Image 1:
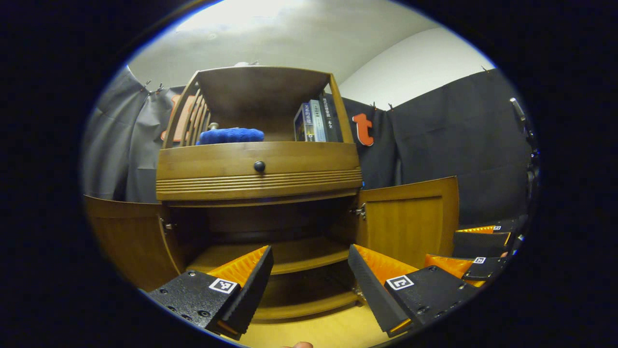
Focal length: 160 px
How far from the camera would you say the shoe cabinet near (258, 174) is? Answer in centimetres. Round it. 32 centimeters
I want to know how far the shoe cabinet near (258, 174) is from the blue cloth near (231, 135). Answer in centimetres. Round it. 14 centimeters
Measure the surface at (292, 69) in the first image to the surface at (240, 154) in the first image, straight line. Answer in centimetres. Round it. 47 centimeters
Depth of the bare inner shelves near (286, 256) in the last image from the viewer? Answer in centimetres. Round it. 42 centimeters
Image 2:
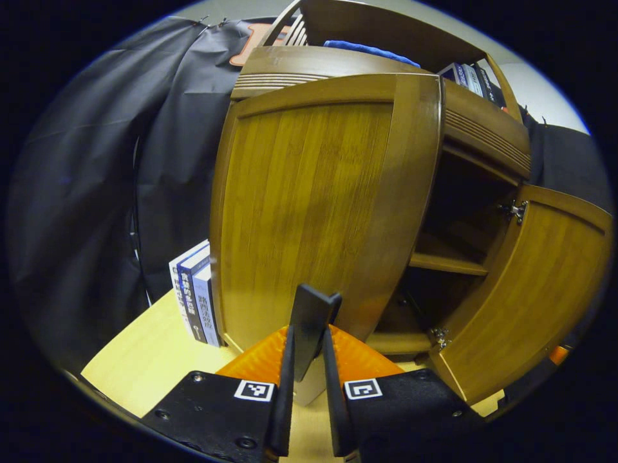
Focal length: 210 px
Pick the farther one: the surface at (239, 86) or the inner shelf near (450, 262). The inner shelf near (450, 262)
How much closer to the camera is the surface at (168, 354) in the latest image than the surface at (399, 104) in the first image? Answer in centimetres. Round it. 69 centimeters
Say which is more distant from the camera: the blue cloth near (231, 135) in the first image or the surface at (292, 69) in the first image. The surface at (292, 69) in the first image
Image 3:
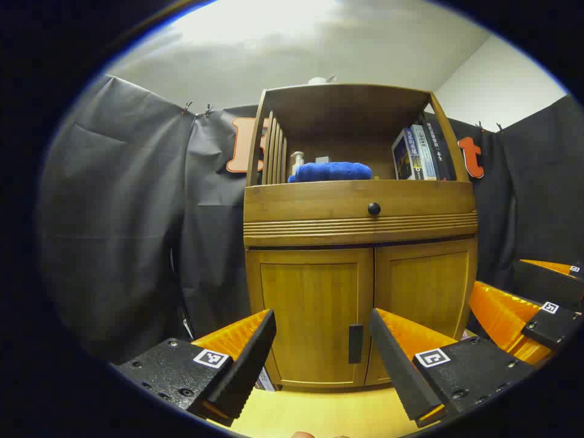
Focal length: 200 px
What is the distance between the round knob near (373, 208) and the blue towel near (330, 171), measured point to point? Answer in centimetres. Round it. 14 centimeters
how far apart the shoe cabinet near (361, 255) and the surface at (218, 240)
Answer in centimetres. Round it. 56 centimeters
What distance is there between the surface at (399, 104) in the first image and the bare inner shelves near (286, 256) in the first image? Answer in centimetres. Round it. 141 centimeters
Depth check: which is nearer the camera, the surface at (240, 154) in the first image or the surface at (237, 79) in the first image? The surface at (240, 154) in the first image
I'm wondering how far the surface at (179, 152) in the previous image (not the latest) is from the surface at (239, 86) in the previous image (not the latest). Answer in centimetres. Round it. 41 centimeters
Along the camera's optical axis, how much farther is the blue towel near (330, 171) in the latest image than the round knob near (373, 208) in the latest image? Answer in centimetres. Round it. 7 centimeters
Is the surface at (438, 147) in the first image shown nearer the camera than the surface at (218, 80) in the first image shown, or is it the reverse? The surface at (218, 80) in the first image shown
